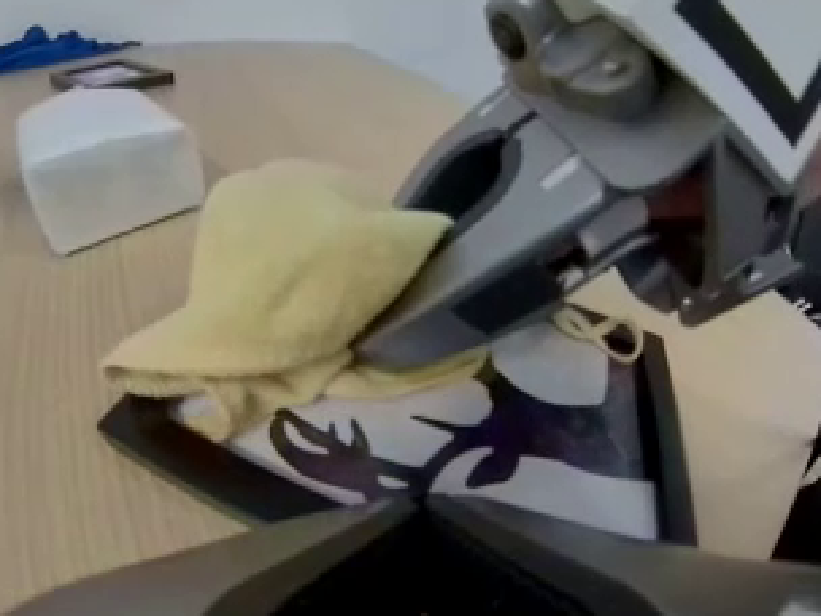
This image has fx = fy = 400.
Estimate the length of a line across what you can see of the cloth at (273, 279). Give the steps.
Physical span ~ 8.1 cm
Edge pixels: (246, 170), (304, 400)
Span in the image = sqrt((304 - 246)**2 + (400 - 170)**2) = 237 px
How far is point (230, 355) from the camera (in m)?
0.117
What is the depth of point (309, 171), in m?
0.128
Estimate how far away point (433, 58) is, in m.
0.961
